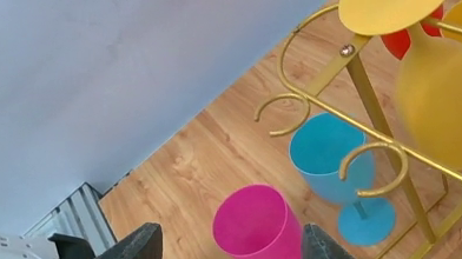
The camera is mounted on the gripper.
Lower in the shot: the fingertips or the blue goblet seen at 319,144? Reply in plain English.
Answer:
The fingertips are lower in the shot.
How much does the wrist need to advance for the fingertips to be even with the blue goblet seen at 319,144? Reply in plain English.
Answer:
I'd say 0.28 m.
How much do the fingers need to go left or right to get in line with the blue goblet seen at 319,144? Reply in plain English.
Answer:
Just about 0.08 m right.
